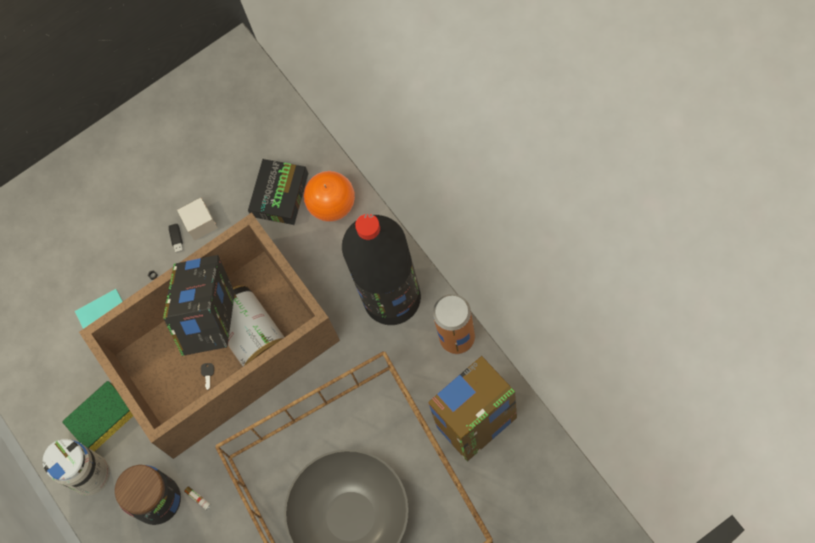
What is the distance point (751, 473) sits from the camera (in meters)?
2.54

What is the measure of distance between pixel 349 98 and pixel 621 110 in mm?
569

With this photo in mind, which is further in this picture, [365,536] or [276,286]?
[276,286]

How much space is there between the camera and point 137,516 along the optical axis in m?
1.88

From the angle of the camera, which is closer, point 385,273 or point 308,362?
point 385,273

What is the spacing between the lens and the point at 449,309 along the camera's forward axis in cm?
188.0

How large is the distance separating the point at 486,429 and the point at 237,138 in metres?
0.64

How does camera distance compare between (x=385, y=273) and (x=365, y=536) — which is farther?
(x=365, y=536)

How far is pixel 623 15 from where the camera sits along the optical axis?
286.5cm

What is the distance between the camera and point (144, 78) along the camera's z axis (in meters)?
2.16

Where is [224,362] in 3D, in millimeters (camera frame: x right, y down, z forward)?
(-274, 136, 2023)

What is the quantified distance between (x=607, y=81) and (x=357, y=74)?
20.71 inches

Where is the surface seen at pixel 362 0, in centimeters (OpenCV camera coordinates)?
(-9.7, -58.8, 293.5)

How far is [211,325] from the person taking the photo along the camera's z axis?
73.21 inches

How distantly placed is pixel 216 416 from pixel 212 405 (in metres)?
0.05

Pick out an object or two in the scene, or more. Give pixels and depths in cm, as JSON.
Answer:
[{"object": "key", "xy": [207, 372], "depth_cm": 201.7}, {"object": "can", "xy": [454, 323], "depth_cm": 187.3}]

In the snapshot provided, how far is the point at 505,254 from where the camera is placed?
2.72 meters

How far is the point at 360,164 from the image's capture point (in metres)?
2.81
